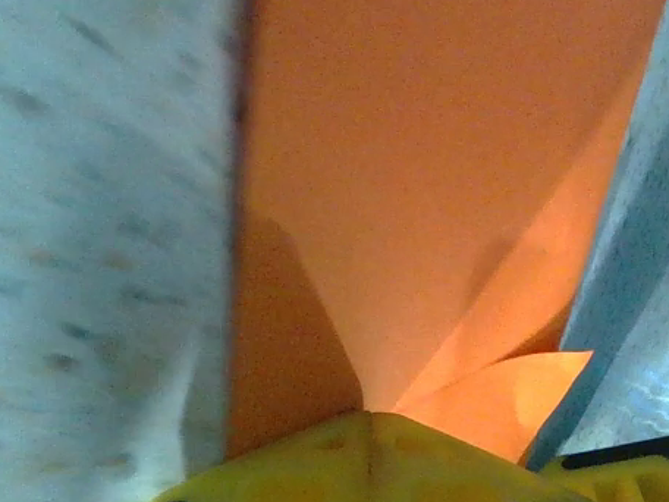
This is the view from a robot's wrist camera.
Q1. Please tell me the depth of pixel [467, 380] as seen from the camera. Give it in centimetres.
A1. 11.4 centimetres

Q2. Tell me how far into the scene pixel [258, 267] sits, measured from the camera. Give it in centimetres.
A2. 6.8 centimetres

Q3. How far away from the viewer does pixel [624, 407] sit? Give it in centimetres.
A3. 23.7 centimetres

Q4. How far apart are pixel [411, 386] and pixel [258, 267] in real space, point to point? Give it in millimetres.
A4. 45 millimetres

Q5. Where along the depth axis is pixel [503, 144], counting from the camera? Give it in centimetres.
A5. 9.7 centimetres

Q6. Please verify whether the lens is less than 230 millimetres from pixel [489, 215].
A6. Yep

